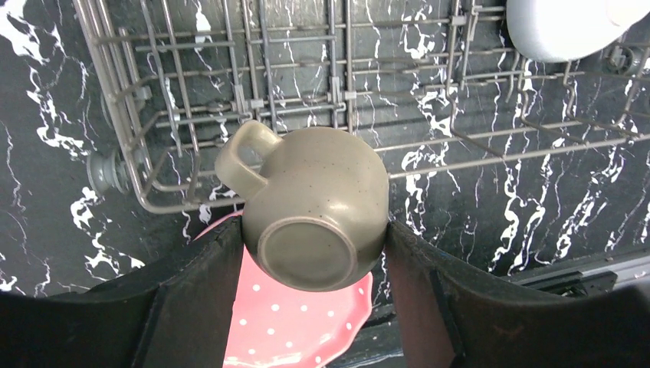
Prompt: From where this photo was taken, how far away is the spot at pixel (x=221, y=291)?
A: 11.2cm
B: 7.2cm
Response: A

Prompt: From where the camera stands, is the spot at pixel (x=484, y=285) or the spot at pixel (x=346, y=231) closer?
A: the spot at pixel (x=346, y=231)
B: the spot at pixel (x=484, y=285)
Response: B

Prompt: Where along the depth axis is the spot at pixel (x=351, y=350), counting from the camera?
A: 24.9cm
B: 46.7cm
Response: B

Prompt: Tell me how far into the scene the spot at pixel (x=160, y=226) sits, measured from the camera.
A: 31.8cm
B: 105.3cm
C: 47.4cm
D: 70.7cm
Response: A

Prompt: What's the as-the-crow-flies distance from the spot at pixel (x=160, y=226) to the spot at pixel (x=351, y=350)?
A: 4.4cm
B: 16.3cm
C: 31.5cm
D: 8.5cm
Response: C

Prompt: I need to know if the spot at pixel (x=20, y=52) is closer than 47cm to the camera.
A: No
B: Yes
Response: B

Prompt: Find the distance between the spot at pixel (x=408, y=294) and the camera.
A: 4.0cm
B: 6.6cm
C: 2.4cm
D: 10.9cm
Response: D

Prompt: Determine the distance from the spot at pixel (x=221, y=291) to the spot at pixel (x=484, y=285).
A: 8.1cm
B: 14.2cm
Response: A

